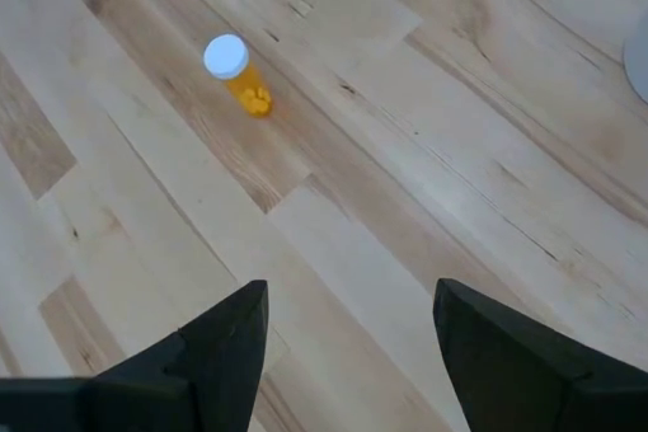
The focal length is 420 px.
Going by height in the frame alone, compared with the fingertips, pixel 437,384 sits lower.
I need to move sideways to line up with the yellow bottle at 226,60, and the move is 6.5 cm left.
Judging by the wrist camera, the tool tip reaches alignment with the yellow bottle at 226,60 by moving up.
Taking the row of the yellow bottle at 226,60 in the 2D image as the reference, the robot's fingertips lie below it.
